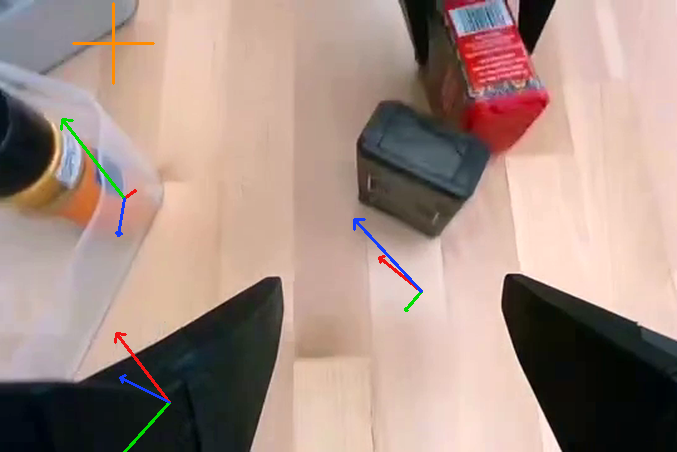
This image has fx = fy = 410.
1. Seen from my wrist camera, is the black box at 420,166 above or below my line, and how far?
1.6 cm up
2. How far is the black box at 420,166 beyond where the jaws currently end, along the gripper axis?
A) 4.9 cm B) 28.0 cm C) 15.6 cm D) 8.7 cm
D) 8.7 cm
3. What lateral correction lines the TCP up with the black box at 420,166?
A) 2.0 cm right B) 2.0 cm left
A) 2.0 cm right
